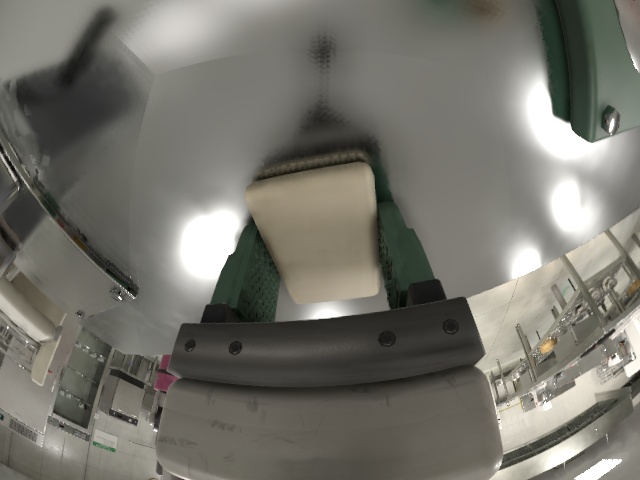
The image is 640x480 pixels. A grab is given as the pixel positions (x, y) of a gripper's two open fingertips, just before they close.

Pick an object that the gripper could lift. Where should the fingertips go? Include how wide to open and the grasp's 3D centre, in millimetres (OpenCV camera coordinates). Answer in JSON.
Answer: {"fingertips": [[597, 147], [613, 87]], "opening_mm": 36, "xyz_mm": [144, -61, 47]}

